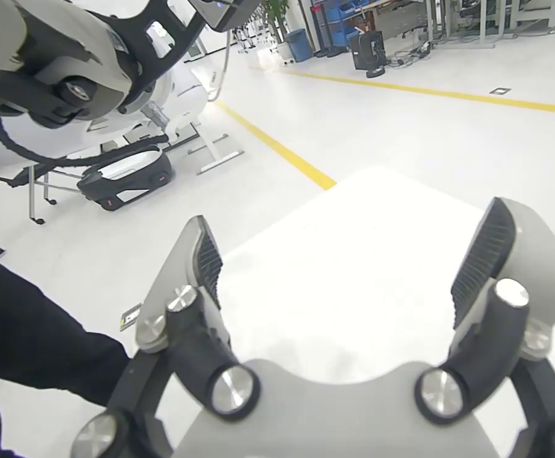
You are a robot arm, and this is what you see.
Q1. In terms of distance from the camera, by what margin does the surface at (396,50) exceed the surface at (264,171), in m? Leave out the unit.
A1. 0.92

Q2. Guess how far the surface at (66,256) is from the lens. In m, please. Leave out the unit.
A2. 2.62

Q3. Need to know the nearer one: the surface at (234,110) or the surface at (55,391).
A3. surface at (55,391)

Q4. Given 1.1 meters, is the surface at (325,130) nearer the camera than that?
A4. No.

